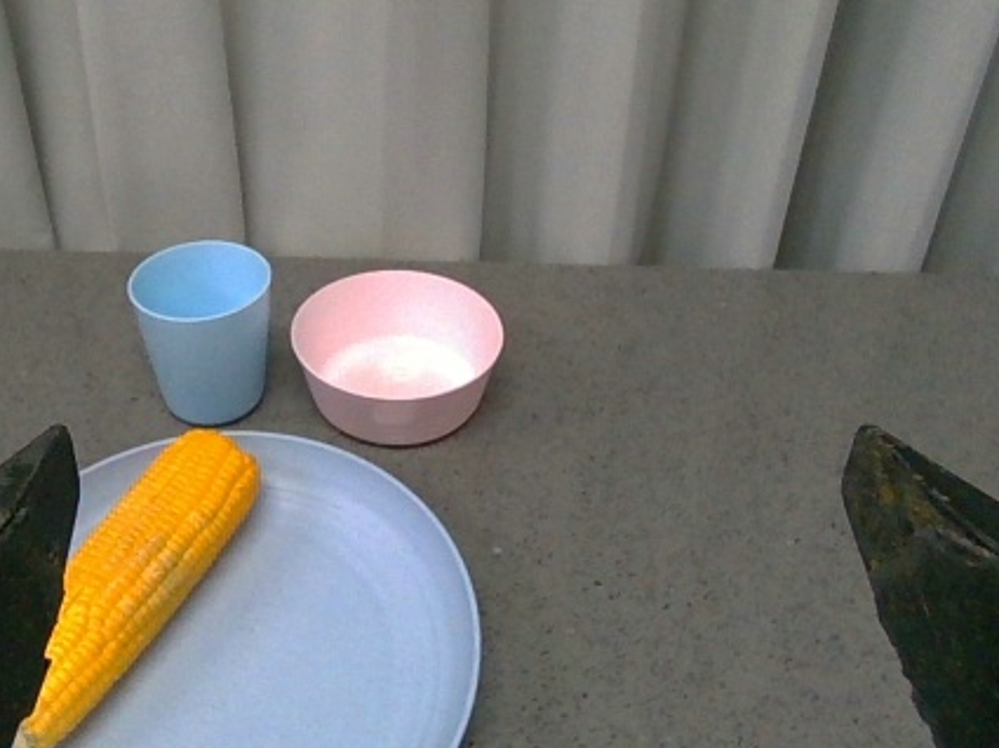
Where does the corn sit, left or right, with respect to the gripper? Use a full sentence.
In the photo, the corn is found to the left of the gripper.
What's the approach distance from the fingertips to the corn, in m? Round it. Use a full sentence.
Ignoring sideways offset, the corn is ahead of the fingertips along the tool axis by 0.19 m.
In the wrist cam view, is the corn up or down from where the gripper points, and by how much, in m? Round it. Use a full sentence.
To bring the jaws onto the corn vertically in the wrist view, the gripper should travel 0.24 m down.
